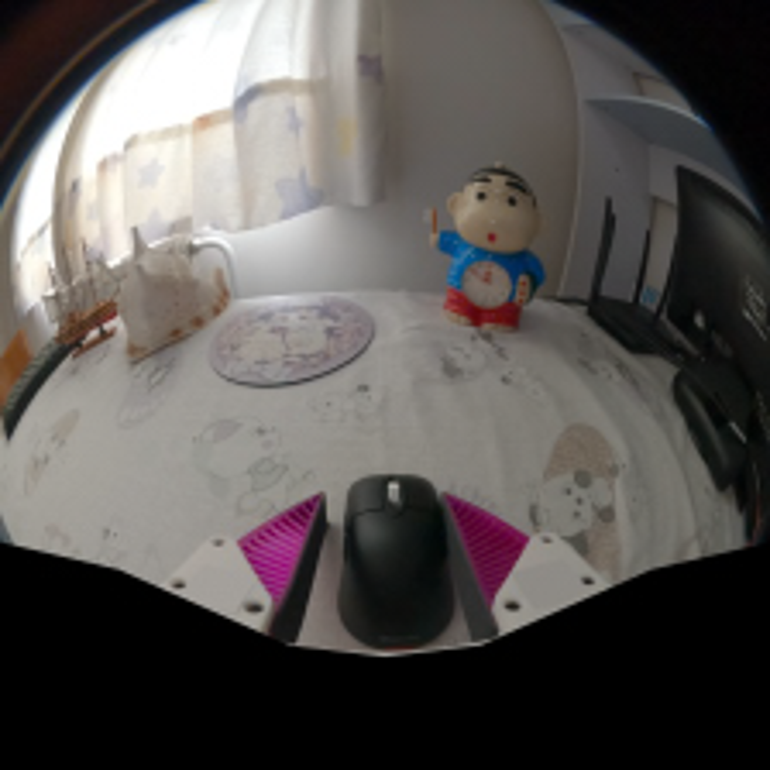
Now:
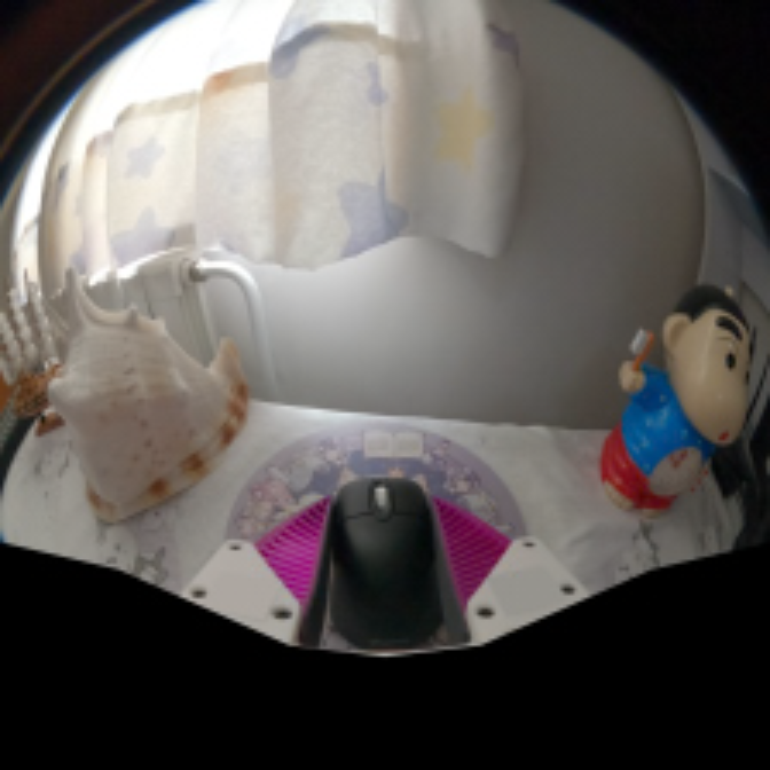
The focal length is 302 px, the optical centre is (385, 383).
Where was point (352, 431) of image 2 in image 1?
[284, 300]
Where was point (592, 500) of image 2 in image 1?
[430, 317]
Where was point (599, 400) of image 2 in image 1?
hidden
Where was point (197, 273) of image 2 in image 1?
[193, 247]
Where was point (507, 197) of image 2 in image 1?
[373, 169]
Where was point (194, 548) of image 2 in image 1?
[192, 352]
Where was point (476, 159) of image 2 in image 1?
[353, 151]
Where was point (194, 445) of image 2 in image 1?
[198, 311]
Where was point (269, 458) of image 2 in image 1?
[238, 315]
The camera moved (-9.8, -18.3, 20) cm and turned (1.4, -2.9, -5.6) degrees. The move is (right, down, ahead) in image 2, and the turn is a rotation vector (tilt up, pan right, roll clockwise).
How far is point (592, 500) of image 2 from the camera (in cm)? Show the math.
Match in image 1: (430, 317)
Lens distortion: too large to triangulate
Depth by eye ≈ 21.1 cm
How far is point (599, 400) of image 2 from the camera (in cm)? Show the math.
Match in image 1: hidden, so can't triangulate
Depth by eye ≈ 54.3 cm
